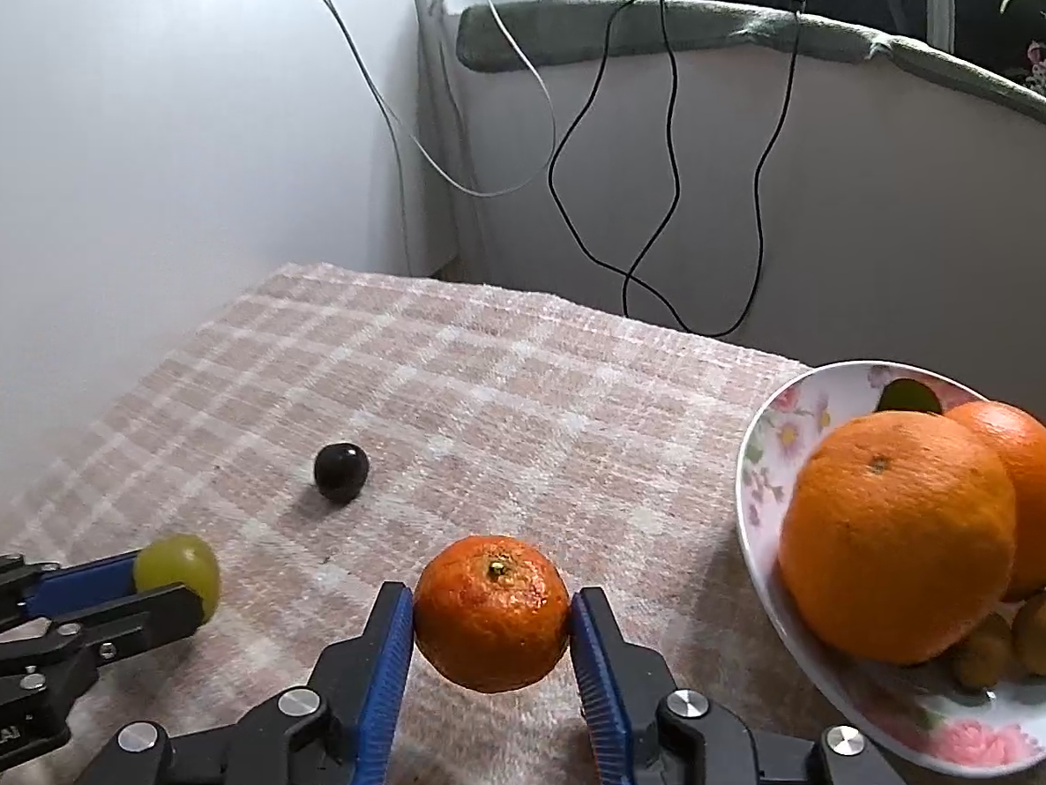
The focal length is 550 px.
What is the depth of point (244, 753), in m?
0.063
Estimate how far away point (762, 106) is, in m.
0.354
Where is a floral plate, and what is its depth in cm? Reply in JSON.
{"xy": [772, 445], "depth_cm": 17.6}
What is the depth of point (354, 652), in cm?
9.2
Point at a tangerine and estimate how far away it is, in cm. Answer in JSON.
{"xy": [490, 611], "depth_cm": 11.4}
